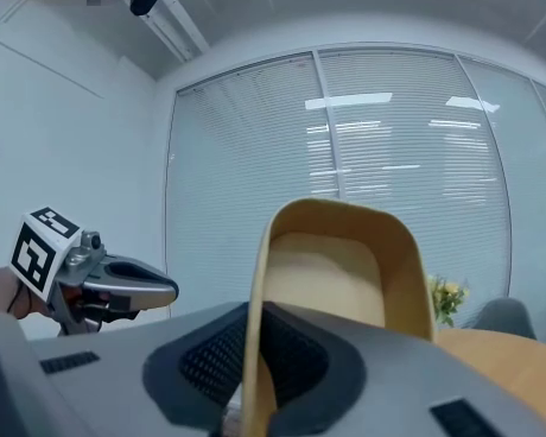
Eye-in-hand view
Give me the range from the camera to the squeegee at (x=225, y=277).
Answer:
I can't find the squeegee in this picture.
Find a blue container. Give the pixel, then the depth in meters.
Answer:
This image doesn't seem to have a blue container in it.
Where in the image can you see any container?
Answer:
(x=341, y=268)
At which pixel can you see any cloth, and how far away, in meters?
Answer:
I can't tell, because I don't see any cloth.
